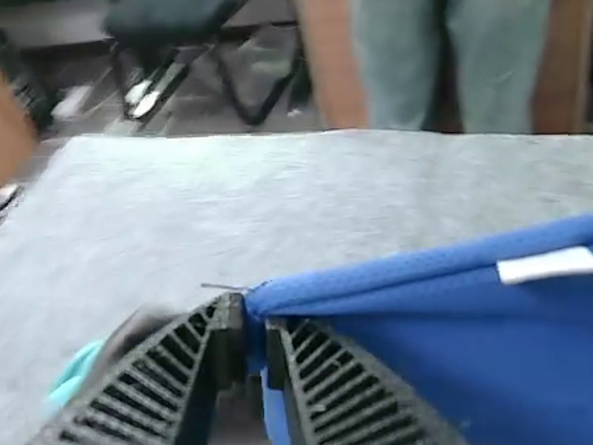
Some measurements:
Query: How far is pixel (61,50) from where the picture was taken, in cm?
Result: approximately 243.4 cm
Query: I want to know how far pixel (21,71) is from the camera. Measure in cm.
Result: approximately 218.0 cm
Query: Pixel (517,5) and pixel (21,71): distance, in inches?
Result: approximately 73.0 in
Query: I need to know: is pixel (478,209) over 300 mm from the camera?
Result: yes
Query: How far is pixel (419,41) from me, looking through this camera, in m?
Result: approximately 1.037 m
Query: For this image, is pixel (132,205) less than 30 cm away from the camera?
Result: no
